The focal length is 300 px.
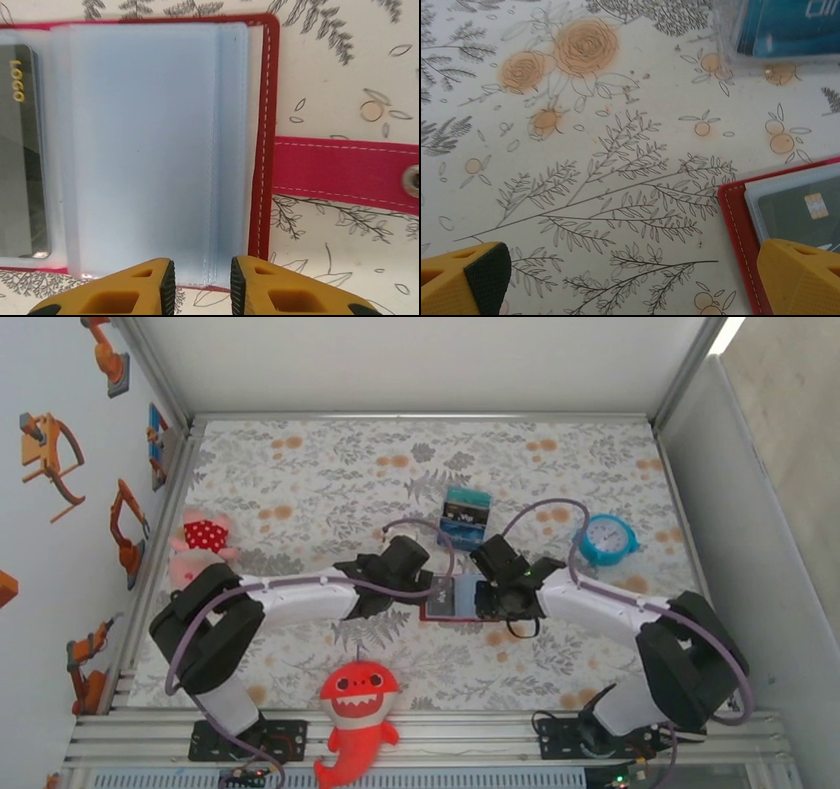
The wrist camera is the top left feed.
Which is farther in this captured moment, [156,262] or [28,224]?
[28,224]

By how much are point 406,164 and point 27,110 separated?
0.145 metres

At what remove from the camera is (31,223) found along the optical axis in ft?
0.406

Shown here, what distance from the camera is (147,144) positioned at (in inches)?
4.51

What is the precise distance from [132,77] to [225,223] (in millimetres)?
66

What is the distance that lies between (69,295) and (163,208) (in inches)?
2.11

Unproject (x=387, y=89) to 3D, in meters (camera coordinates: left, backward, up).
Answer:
(-0.062, -0.105, 0.024)

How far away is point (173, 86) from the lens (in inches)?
4.43

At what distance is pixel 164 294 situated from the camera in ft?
0.241

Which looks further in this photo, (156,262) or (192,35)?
(192,35)

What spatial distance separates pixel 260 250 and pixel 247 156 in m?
0.038

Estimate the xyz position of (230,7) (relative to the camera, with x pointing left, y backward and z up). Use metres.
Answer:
(-0.008, -0.108, 0.054)

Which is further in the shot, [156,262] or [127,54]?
[127,54]

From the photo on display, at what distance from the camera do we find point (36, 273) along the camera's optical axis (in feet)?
0.435

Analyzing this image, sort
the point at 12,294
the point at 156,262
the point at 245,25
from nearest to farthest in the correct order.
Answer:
the point at 156,262 < the point at 245,25 < the point at 12,294

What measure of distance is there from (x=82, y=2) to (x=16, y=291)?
13.2cm

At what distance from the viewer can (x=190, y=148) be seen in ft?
0.372

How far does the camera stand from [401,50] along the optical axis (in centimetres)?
10.3

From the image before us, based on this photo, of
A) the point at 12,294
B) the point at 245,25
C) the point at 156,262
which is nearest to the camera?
the point at 156,262

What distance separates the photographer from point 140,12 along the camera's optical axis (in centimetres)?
11.2

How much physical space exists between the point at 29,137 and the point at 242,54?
0.298 ft

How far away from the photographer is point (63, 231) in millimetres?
123

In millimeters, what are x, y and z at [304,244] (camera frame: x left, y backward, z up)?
(-37, -116, -34)
